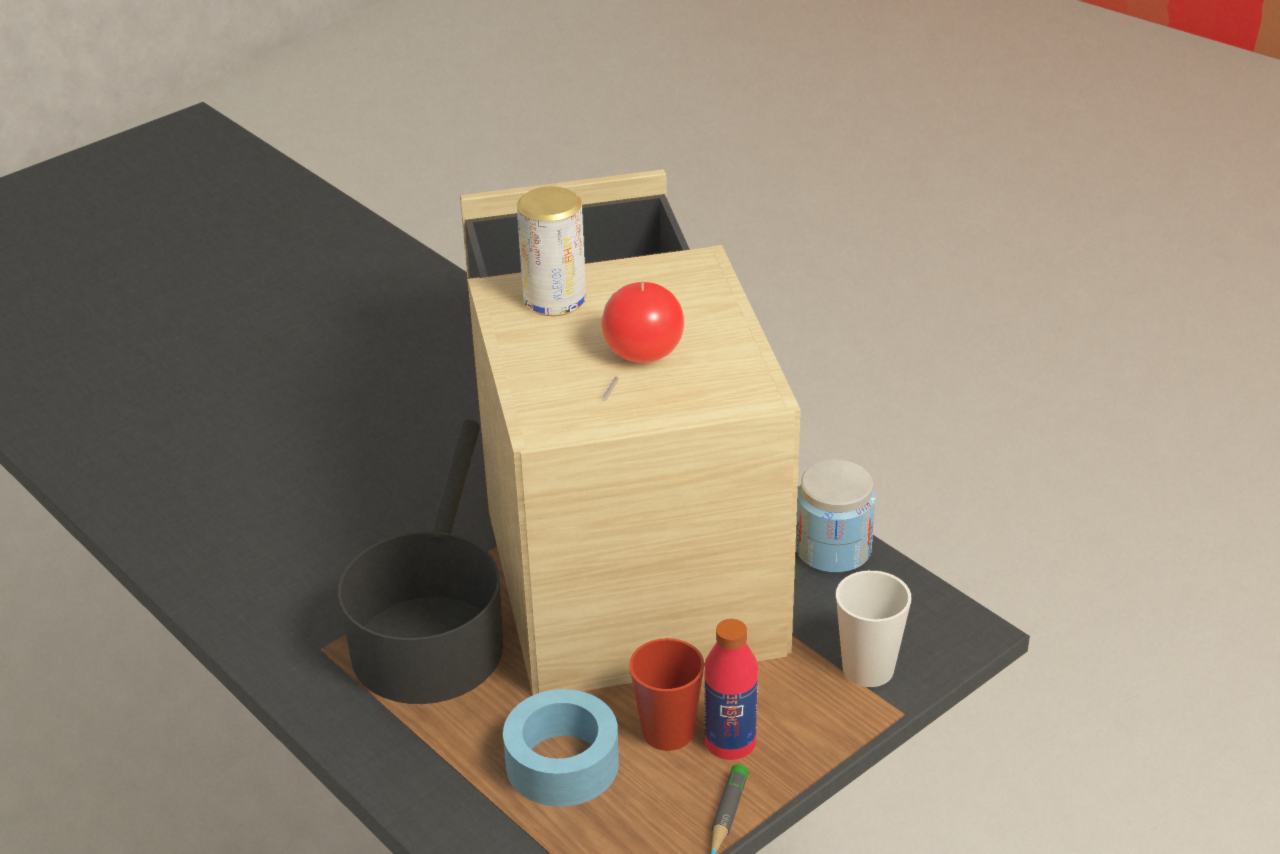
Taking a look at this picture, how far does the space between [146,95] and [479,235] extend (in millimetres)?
2811

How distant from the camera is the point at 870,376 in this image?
3.78 metres

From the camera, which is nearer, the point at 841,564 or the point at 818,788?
the point at 818,788

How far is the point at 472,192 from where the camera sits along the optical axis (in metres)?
4.40

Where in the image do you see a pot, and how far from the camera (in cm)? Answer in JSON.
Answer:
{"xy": [425, 604], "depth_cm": 209.1}

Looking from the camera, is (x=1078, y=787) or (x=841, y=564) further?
(x=1078, y=787)

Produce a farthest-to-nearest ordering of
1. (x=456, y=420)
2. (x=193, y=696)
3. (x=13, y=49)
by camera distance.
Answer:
(x=13, y=49) → (x=193, y=696) → (x=456, y=420)

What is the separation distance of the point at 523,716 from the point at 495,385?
13.13 inches

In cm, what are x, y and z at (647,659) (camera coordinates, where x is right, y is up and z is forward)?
(0.8, -23.5, 190.8)

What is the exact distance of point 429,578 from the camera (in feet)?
6.84

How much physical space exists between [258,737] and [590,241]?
1.20m

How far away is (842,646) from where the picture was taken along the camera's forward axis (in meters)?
1.97

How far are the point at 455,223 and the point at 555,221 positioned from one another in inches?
95.96

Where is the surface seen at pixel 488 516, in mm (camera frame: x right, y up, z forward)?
(-179, -105, 2220)

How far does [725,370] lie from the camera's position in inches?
74.02

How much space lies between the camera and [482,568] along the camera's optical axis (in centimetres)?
204.0

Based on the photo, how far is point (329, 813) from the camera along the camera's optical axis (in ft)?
9.52

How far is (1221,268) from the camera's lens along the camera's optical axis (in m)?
4.07
